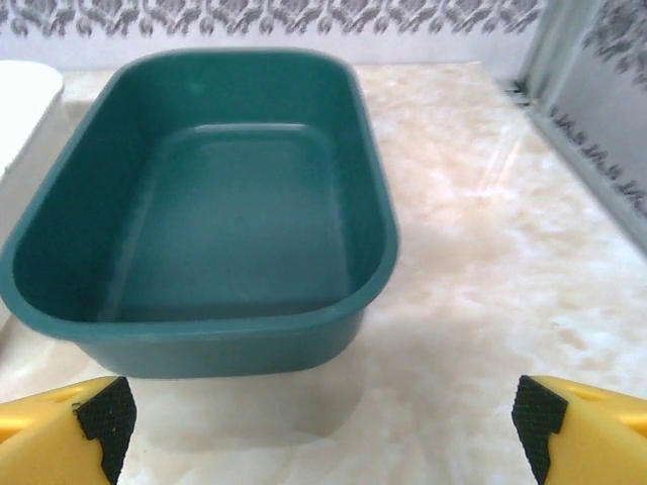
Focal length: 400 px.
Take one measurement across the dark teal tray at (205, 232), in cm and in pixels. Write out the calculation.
True span ≈ 16.2 cm
Edge pixels: (22, 217), (391, 210)
Span in the image = √((391 − 22)² + (217 − 210)²) = 369 px
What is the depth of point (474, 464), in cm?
17.1
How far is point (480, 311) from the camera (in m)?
0.225
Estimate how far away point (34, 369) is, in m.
0.193
